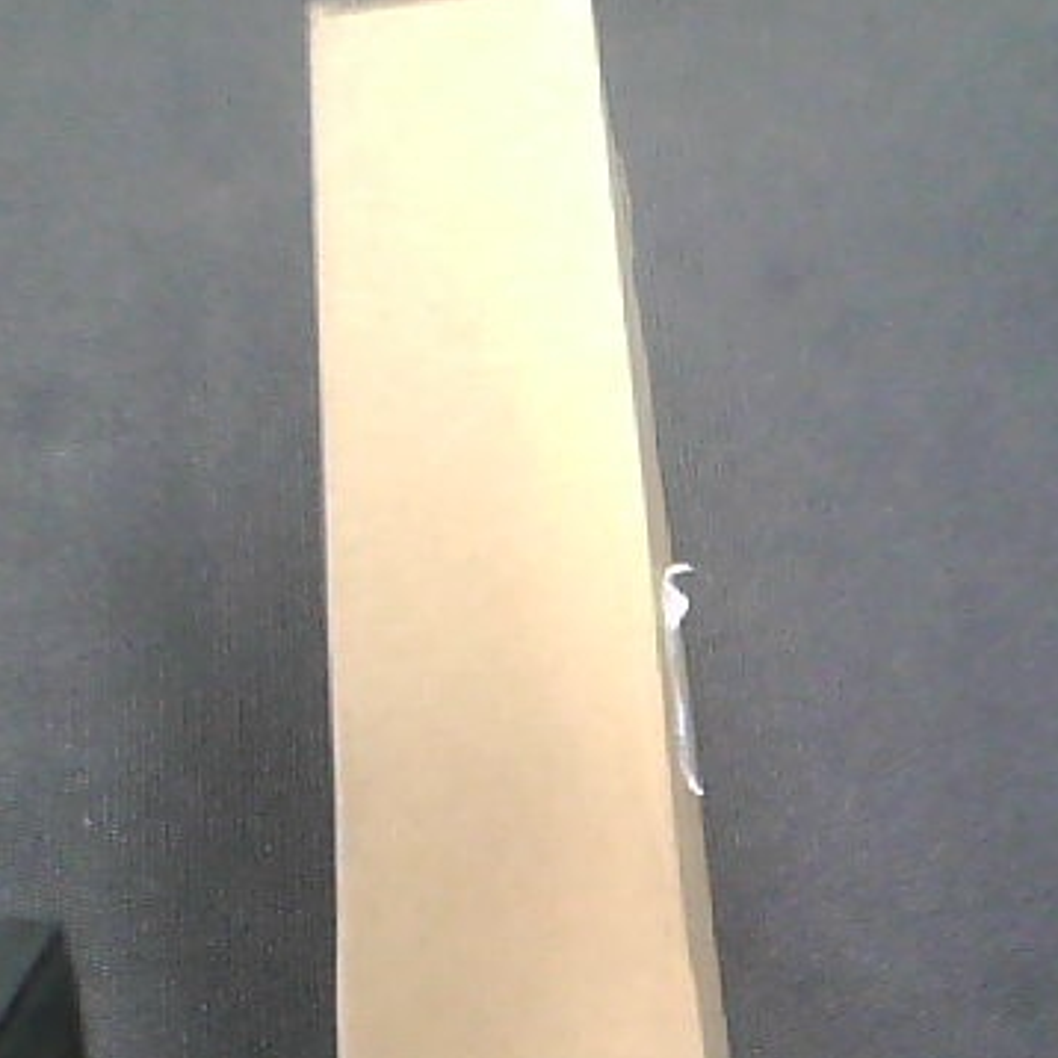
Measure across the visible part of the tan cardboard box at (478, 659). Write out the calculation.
True size ~ 5.6 cm
Edges: (331, 667), (670, 650)
Apparent size = sqrt((670 - 331)**2 + (667 - 650)**2) = 339 px
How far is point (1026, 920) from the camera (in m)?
0.364
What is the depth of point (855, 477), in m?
0.407
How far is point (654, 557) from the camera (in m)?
0.245
